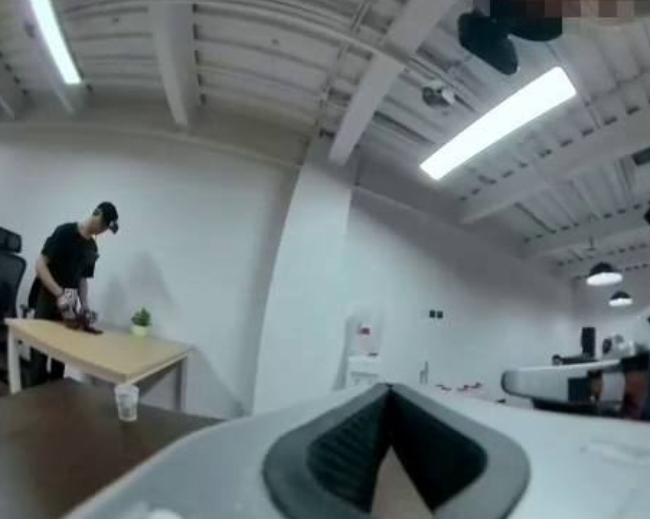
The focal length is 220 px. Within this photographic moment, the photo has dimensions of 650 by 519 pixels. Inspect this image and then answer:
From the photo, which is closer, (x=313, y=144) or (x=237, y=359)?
(x=237, y=359)

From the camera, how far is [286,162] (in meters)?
1.96

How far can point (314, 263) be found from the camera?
5.740 feet

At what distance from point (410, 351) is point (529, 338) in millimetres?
2457

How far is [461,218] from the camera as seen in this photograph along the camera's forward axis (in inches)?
90.78

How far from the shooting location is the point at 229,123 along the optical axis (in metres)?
1.89

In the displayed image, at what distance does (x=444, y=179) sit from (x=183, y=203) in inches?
101.49

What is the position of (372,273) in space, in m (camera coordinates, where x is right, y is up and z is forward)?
(0.454, -0.130, 2.042)

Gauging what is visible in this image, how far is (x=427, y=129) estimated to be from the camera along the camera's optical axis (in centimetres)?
160.5

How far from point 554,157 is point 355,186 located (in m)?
1.95

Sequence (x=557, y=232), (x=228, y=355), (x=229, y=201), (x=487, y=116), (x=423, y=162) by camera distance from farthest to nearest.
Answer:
(x=557, y=232) → (x=229, y=201) → (x=228, y=355) → (x=423, y=162) → (x=487, y=116)

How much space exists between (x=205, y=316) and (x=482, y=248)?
10.596 ft

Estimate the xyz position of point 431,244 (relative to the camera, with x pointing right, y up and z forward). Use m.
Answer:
(1.205, 0.189, 2.264)

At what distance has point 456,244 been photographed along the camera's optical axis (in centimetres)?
235.4

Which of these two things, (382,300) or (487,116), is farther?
(382,300)

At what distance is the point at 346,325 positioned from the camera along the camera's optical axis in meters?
1.89

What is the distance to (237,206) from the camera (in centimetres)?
184.9

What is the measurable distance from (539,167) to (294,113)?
2328 millimetres

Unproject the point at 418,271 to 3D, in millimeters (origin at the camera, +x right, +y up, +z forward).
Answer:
(994, -125, 2156)

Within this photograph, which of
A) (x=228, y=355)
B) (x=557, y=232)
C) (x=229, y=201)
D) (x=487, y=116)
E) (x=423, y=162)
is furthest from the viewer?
(x=557, y=232)

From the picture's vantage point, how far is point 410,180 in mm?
2289

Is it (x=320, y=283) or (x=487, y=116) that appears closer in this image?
(x=487, y=116)

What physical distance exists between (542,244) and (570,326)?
266.6 cm
